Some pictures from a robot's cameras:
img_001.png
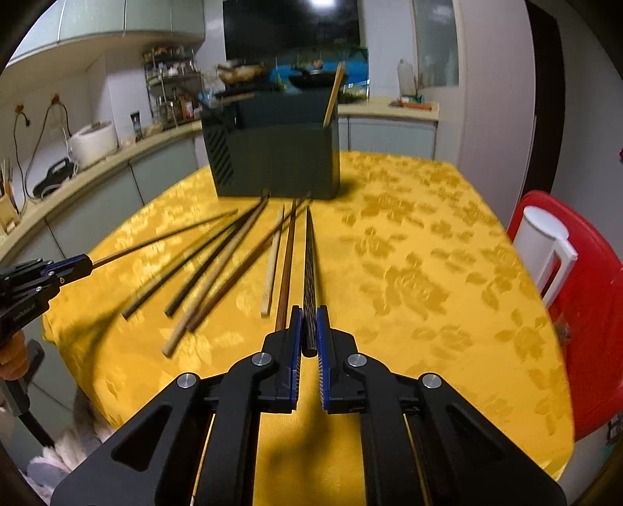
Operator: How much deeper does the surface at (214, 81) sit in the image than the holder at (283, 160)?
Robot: approximately 97.6 cm
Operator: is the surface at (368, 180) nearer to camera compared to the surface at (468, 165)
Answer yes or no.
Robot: yes
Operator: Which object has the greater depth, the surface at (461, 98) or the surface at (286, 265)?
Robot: the surface at (461, 98)
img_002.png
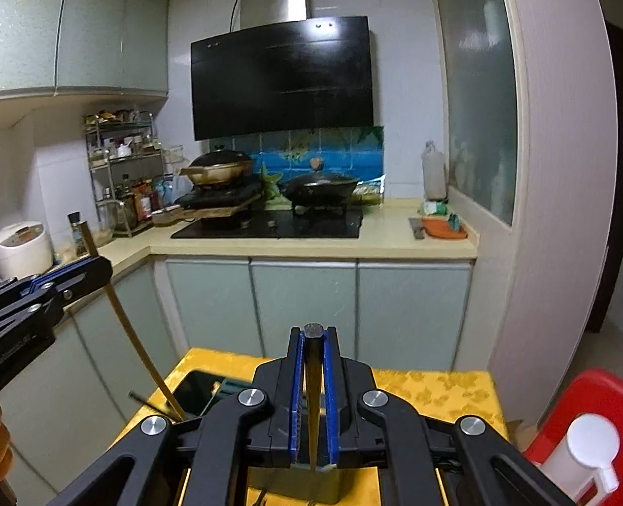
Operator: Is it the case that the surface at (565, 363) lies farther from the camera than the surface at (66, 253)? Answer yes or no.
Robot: no
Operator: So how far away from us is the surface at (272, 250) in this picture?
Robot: approximately 103.1 cm
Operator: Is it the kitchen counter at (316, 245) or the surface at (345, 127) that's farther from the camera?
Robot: the surface at (345, 127)
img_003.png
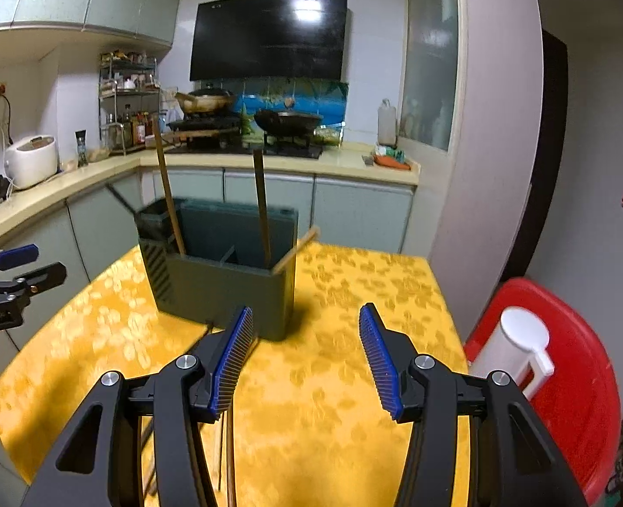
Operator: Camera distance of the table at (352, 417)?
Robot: approximately 25.6 cm
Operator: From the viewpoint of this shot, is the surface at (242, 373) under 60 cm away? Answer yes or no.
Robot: yes
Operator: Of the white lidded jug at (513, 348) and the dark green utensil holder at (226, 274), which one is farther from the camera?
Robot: the white lidded jug
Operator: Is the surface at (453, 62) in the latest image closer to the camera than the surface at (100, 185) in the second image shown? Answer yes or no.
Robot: yes
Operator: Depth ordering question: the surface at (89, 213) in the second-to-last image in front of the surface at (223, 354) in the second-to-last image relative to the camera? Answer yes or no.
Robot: no
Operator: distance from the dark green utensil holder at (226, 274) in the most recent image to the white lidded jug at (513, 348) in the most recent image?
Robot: approximately 52.3 cm
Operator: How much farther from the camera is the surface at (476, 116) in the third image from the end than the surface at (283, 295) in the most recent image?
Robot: 22.0 cm
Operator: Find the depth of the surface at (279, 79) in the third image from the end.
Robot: approximately 126.5 cm
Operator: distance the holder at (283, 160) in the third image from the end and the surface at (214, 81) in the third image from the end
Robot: approximately 162.4 cm
